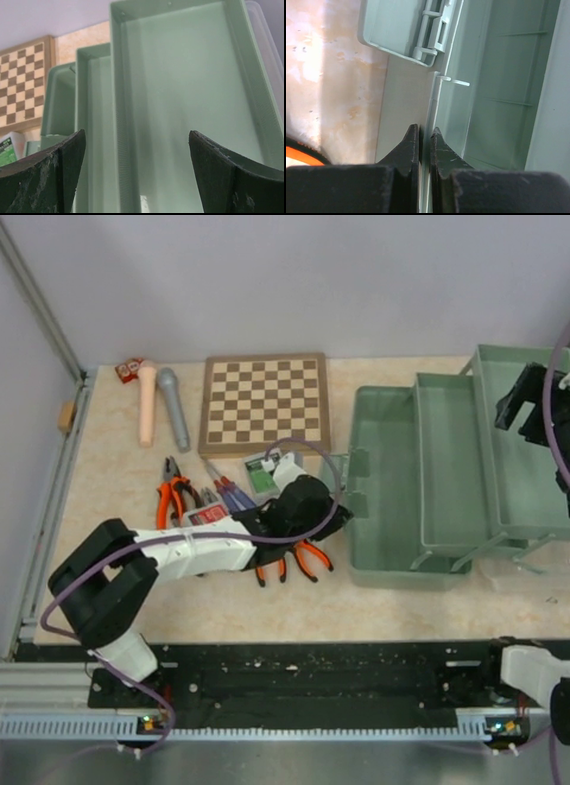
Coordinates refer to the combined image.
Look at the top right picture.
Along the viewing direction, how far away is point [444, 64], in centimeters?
13.2

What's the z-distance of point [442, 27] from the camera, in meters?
0.129

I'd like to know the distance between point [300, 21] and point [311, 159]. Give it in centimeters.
11.7

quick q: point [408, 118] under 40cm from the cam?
Yes.

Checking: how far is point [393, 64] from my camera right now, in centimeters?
19.8

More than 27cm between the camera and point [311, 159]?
No.

